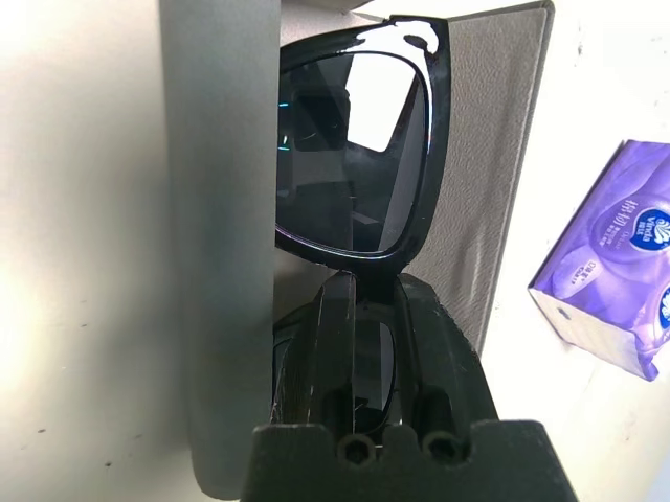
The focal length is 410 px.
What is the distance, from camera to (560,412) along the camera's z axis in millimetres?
368

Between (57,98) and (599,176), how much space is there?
29.2 cm

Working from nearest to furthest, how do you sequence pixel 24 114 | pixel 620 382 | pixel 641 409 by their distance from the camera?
pixel 24 114, pixel 620 382, pixel 641 409

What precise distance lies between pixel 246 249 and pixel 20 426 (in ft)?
0.253

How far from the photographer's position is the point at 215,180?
10.4 centimetres

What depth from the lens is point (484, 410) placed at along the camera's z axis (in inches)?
2.93

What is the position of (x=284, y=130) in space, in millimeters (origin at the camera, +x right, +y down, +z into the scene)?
(-12, -33, 116)

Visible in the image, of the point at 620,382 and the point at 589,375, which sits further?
the point at 620,382

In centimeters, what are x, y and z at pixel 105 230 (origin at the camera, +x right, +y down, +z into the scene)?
(-5.8, -0.5, 10.7)

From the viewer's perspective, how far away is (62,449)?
0.390ft

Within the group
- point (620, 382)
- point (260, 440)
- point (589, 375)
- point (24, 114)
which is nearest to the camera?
point (260, 440)

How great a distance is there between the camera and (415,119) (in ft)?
0.405

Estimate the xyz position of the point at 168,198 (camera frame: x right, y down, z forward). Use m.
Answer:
(-0.044, -0.014, 0.114)

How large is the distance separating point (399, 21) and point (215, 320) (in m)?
0.098

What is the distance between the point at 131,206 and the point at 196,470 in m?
0.095

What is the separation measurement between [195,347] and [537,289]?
20.9 cm

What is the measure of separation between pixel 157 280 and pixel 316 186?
0.054m

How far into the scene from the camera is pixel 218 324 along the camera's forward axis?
4.57 inches

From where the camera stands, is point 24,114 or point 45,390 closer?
point 24,114

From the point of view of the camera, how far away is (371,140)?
0.124 metres

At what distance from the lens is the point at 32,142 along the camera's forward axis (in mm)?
93

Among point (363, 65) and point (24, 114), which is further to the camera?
point (363, 65)

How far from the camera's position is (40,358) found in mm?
108
